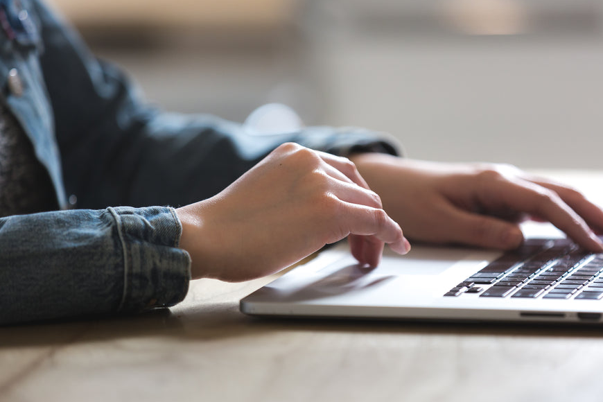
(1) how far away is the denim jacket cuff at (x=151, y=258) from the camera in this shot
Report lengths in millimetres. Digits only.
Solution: 699
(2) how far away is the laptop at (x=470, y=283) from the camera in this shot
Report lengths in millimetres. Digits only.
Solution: 714
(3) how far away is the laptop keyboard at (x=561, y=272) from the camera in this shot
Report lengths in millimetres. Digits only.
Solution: 735
